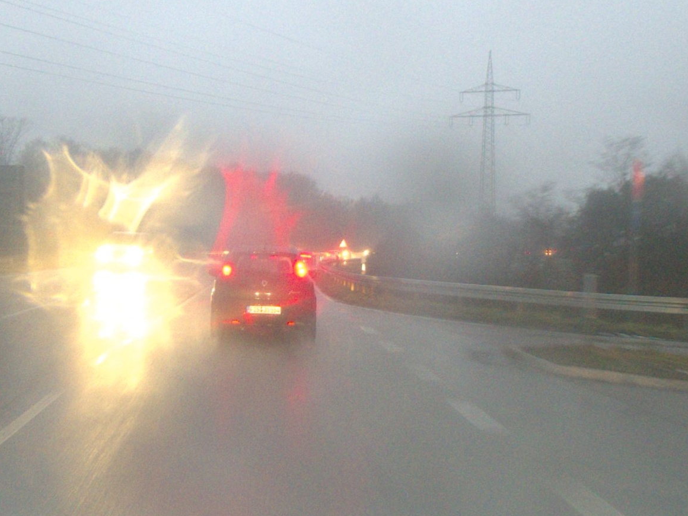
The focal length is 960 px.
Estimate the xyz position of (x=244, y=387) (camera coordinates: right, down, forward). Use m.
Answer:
(-1.41, 1.76, 13.56)

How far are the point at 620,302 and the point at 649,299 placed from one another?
0.61 meters

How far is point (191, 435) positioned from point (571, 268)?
19940mm

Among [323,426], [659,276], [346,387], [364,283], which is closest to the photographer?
[323,426]

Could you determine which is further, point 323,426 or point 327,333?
point 327,333

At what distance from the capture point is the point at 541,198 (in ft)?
95.7

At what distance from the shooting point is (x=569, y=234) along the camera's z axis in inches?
1078

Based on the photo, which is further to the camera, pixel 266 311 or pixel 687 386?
pixel 266 311

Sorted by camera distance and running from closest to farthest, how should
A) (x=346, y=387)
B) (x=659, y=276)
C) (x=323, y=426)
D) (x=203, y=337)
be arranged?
(x=323, y=426), (x=346, y=387), (x=203, y=337), (x=659, y=276)

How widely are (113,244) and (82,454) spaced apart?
40.8 metres

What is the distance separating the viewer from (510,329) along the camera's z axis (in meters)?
21.7

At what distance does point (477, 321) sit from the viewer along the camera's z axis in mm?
22326

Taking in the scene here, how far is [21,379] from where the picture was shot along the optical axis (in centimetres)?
995

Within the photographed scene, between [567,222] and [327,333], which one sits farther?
[567,222]

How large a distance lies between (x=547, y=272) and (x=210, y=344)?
15.3 meters

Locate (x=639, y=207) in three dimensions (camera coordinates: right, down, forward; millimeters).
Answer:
(6177, -1018, 20614)

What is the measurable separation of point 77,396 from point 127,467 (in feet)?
9.51

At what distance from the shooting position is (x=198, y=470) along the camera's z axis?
257 inches

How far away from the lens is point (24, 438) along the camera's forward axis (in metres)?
7.33

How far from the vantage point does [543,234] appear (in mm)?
27061

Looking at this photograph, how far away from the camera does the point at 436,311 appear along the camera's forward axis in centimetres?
2378

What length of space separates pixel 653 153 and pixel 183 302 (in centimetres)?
1055

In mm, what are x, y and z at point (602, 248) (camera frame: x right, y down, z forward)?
(6422, -244, 24477)
